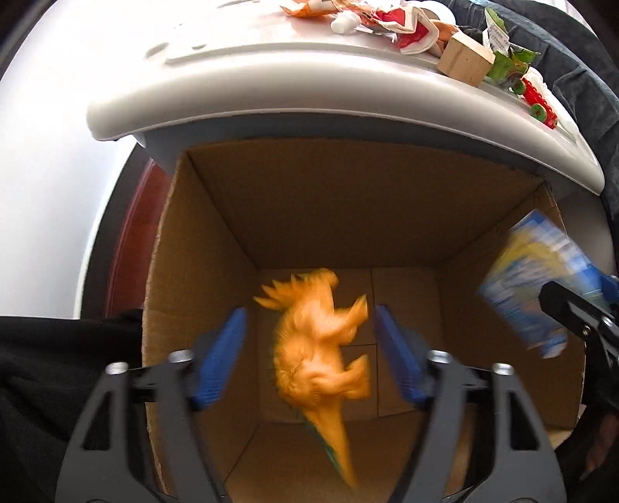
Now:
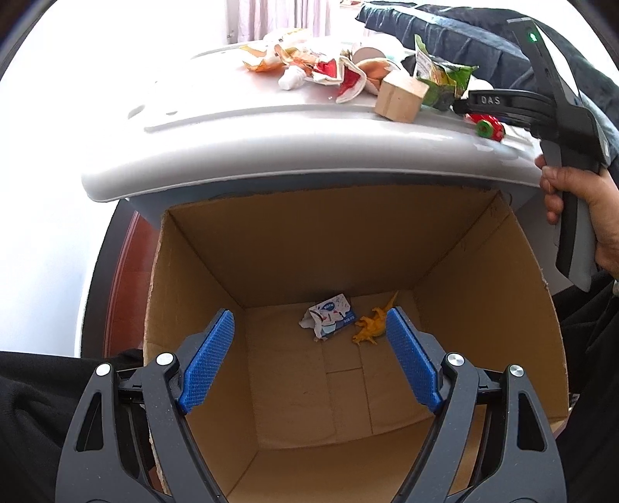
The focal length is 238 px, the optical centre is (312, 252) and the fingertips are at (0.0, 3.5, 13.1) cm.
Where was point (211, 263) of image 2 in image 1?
[229, 216]
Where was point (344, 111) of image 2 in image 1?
[404, 62]
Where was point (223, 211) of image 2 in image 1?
[251, 154]
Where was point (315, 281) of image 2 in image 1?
[337, 247]
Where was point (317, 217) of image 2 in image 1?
[357, 175]
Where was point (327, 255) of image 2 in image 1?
[358, 221]
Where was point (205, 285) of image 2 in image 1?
[220, 241]
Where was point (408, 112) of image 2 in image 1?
[474, 76]
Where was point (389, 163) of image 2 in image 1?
[446, 121]
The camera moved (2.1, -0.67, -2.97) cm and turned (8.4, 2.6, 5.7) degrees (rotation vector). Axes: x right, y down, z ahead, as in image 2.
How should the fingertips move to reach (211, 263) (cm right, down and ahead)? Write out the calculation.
Same point in image 1: (229, 216)
Lens distortion: small
Corrected for the turn = (229, 216) rotated by (-8.4, -2.6, -5.7) degrees = (216, 260)
Shift in x = 216 − 211 = 5 px, too small to triangulate
Depth by eye ≈ 27.0 cm
Right of the camera ≈ -12.2 cm
Down from the camera ≈ 1.4 cm
Offset = (right, down, depth) − fingertips = (-12.2, 1.4, 27.0) − (0.0, 3.5, 13.1) = (-12.2, -2.1, 13.9) cm
Between the fingers? no
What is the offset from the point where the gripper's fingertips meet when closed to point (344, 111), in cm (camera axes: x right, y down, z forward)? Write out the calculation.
Same point in image 1: (404, 62)
Lens distortion: too large to triangulate
Depth by eye ≈ 17.7 cm
Right of the camera ≈ 2.8 cm
Down from the camera ≈ -12.1 cm
Offset = (right, down, depth) − fingertips = (2.8, -12.1, 17.7) − (0.0, 3.5, 13.1) = (2.8, -15.6, 4.6) cm
Between the fingers? no
